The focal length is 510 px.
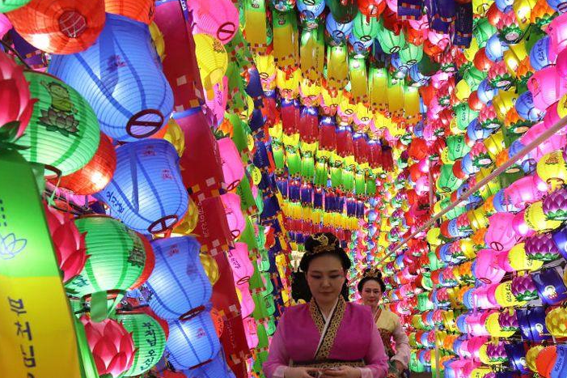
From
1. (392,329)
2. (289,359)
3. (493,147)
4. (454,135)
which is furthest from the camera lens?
(454,135)

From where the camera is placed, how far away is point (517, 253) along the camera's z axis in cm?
475

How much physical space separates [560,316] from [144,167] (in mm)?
3478

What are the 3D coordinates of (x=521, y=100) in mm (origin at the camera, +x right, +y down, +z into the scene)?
(2257, -836, 4754)

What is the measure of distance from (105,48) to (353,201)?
13121 millimetres

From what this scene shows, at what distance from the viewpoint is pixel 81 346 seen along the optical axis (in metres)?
1.29

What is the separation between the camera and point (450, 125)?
7.11m

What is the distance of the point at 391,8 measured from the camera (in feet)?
21.2

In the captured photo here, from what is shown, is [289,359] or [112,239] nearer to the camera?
[112,239]

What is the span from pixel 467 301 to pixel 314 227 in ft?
23.9

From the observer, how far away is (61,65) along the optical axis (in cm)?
201

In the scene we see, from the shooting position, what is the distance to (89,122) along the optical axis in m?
1.71

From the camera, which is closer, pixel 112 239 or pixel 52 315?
pixel 52 315

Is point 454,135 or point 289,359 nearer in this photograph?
point 289,359

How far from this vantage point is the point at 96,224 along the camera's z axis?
1.91 m

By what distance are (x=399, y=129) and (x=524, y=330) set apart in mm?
5870

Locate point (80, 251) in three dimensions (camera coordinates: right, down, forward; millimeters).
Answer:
(-633, 197, 1643)

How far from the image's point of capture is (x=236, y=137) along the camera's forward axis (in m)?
4.91

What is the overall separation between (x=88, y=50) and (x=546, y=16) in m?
4.05

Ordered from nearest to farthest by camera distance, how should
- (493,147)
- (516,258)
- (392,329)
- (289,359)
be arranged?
(289,359) → (392,329) → (516,258) → (493,147)

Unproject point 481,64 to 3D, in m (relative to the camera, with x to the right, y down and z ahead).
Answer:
(2.28, -1.43, 5.81)

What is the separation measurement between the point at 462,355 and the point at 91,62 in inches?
243

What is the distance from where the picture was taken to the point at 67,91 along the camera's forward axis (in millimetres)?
1640
